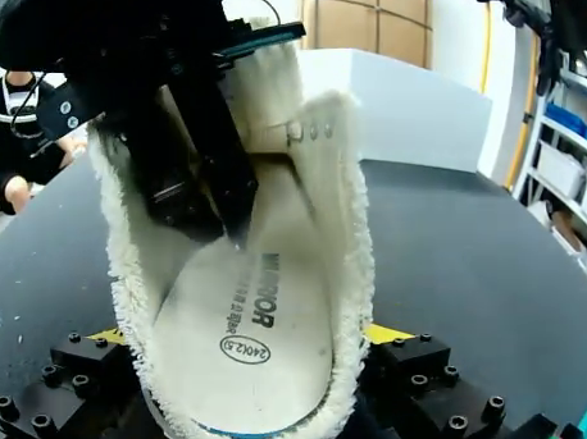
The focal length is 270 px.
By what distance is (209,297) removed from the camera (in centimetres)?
10.4

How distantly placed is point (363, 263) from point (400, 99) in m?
0.32

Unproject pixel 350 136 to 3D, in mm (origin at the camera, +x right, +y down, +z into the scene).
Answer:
(20, -28, 88)

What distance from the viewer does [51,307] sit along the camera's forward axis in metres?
0.10

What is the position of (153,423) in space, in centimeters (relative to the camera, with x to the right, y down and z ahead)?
(-5.1, 8.0, 7.2)

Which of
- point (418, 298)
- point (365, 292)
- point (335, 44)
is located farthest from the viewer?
point (335, 44)

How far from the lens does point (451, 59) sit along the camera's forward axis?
1210 mm

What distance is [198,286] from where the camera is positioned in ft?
0.35

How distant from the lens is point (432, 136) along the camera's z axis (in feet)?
1.17

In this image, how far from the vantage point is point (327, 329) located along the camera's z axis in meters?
0.10

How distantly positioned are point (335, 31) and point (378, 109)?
1.17 m

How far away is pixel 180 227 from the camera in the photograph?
11.8 centimetres

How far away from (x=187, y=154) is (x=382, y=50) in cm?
153.7

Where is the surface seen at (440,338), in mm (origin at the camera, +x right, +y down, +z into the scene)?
(85, 64, 125)

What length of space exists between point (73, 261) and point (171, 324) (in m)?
0.11

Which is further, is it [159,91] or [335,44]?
[335,44]

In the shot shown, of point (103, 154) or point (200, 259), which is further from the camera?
point (200, 259)

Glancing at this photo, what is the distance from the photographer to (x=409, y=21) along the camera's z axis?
115.2 centimetres

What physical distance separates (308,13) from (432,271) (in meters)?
1.40

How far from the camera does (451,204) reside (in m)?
0.28

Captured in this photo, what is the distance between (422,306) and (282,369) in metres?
0.10

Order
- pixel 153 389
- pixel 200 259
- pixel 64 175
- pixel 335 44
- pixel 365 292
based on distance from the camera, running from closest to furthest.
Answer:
pixel 153 389 < pixel 365 292 < pixel 200 259 < pixel 64 175 < pixel 335 44

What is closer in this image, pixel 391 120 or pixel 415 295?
pixel 415 295
